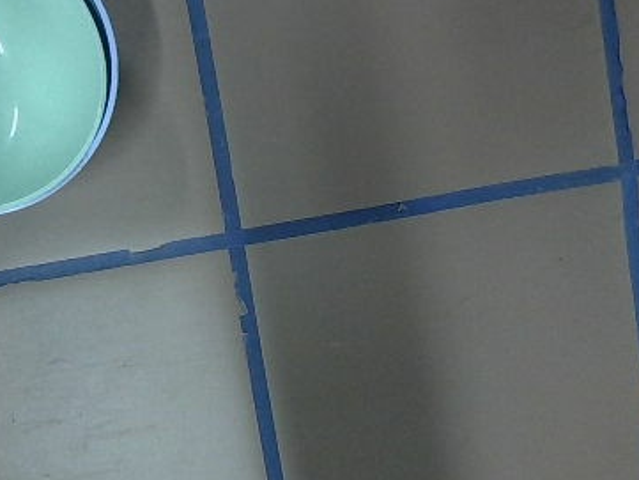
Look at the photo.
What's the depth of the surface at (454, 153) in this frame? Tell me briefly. Along the camera's viewing axis, the surface at (454, 153) is 20.0 inches out.
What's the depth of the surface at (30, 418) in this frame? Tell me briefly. The range from the camera to the surface at (30, 418) is 19.2 inches.
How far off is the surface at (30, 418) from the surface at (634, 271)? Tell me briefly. The 3D distance between the surface at (634, 271) and the surface at (30, 418) comes to 15.0 inches.
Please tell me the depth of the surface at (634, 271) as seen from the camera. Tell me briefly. The camera is separated from the surface at (634, 271) by 20.7 inches.
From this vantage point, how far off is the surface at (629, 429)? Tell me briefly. The distance between the lens and the surface at (629, 429) is 20.9 inches.
